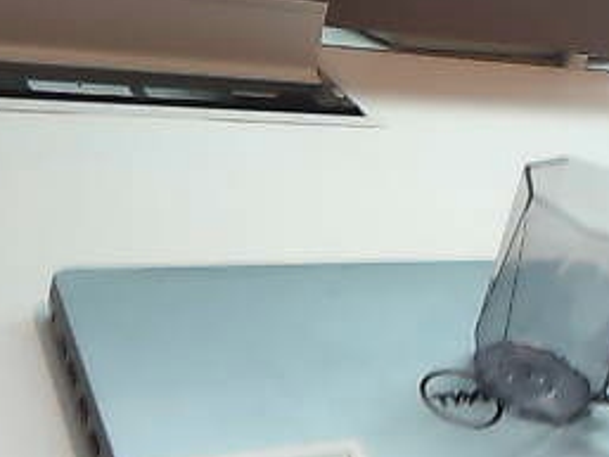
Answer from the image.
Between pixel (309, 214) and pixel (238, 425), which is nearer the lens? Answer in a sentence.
Between pixel (238, 425) and pixel (309, 214), the lens is nearest to pixel (238, 425).
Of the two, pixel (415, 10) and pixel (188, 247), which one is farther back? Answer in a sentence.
Given pixel (415, 10) and pixel (188, 247), the farther one from the lens is pixel (415, 10).
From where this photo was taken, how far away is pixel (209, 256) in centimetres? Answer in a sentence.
Pixel (209, 256) appears at a camera distance of 59.4 centimetres.
